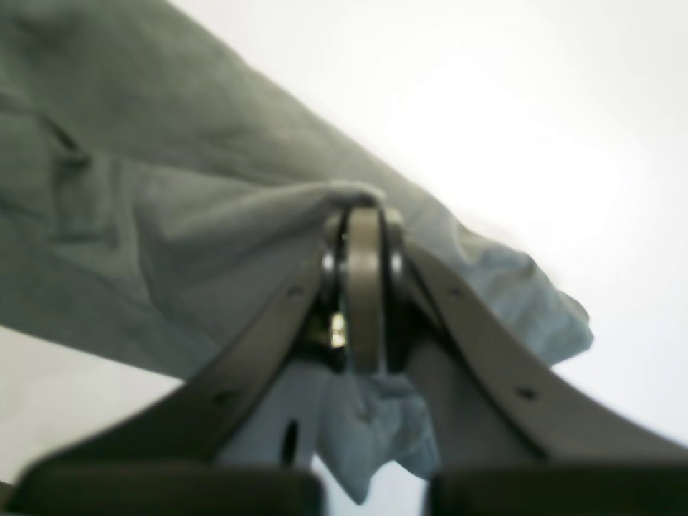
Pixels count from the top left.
What's the depth to the point at (x=455, y=118) (mm)? Tell me briefly.

Around 194 millimeters.

between the point at (x=470, y=153) and the point at (x=652, y=175) which is further from camera
Tell me briefly.

Farther: the point at (x=652, y=175)

how far between the point at (x=652, y=175) and the point at (x=0, y=354)
Answer in mm. Tell me briefly.

Straight line: 377 millimeters.

Please report the distance between the lens and the point at (x=0, y=354). Answer in mm. Tell me briefly.

About 185 millimeters.

Estimate how far from the lens the point at (x=575, y=210) is. Answer in mm. Tell me briefly.

Its depth is about 242 millimeters.

